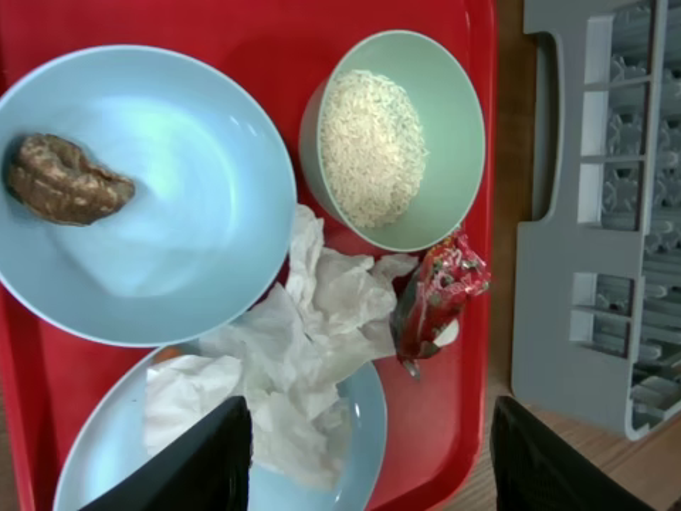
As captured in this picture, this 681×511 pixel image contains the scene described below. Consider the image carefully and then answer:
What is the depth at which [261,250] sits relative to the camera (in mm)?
231

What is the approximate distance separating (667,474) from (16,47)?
869mm

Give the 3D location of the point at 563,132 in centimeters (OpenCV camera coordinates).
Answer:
(17.3, -9.5, 34.4)

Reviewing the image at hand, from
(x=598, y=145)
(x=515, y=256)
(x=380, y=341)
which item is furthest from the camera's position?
(x=515, y=256)

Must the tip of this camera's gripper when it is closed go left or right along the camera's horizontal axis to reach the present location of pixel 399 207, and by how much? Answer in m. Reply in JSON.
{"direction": "right", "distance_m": 0.033}

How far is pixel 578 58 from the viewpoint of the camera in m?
0.328

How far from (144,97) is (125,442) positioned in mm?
170

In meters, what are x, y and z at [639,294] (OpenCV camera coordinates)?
(0.214, 0.028, 0.312)

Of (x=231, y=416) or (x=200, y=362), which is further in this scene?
(x=200, y=362)

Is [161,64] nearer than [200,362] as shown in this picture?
Yes

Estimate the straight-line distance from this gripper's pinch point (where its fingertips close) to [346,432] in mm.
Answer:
205

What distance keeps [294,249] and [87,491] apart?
15.8 centimetres

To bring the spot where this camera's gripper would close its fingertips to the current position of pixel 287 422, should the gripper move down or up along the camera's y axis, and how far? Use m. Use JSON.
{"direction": "down", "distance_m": 0.051}

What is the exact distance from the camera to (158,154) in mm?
229

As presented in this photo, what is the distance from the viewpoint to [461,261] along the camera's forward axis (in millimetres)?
344

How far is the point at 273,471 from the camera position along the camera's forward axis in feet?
0.894

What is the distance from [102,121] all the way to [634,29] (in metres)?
0.336

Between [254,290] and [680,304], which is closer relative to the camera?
[254,290]

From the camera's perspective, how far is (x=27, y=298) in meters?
0.174

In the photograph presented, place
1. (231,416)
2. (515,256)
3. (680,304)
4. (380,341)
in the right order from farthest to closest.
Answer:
(680,304)
(515,256)
(380,341)
(231,416)

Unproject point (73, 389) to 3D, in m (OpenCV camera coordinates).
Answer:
(-0.127, 0.064, 0.227)

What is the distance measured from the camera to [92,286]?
221 mm

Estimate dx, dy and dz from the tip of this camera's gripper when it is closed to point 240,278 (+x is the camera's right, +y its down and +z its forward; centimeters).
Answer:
(-5.5, -2.3, 13.5)

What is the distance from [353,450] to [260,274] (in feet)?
0.518

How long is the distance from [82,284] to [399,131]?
0.200m

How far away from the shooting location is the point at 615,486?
5.9 cm

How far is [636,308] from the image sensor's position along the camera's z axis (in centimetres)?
31.3
